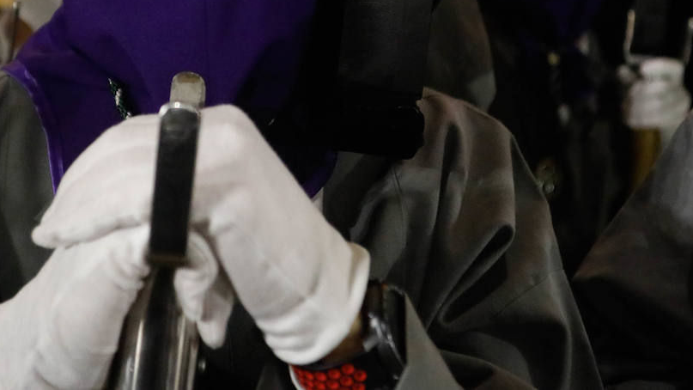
### Checking: how far is the white cotton glove at column 233, row 224 from my camera right now (centimeters)? A rough figure will do.
101 centimeters from the camera.

